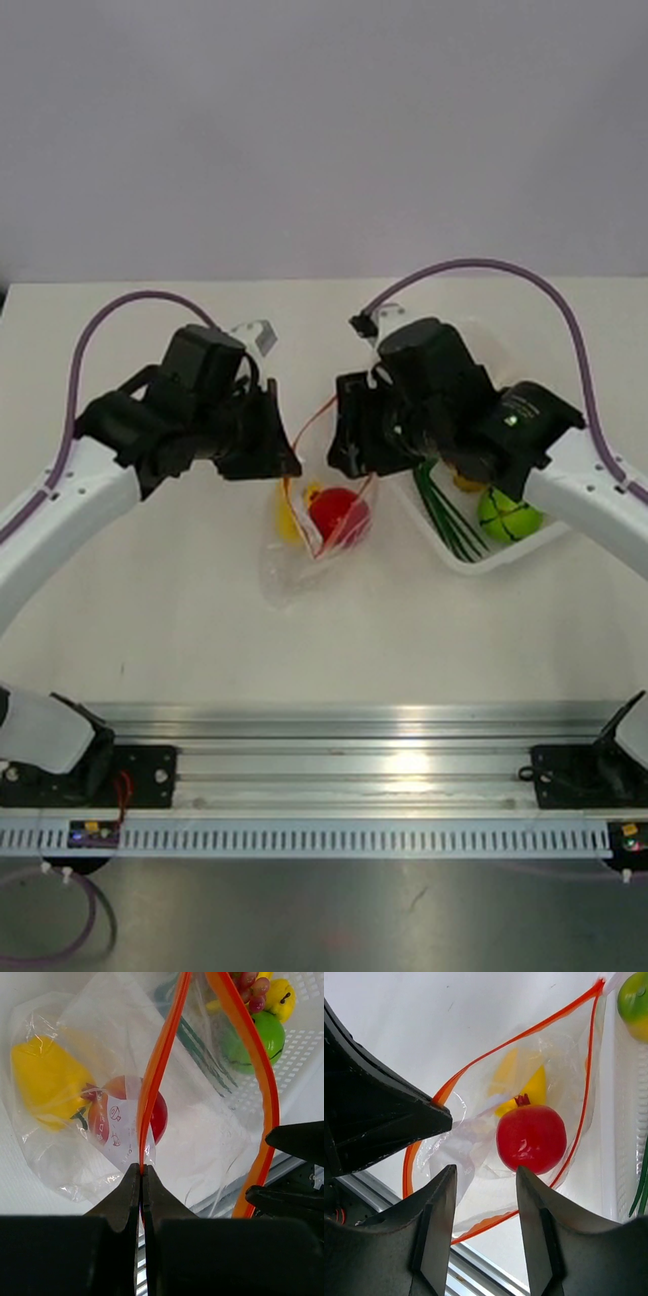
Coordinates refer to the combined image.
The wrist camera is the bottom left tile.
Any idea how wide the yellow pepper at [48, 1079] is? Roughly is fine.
9 cm

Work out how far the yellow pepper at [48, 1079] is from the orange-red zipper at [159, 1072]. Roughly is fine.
19 cm

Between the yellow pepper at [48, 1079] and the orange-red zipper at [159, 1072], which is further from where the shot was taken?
the yellow pepper

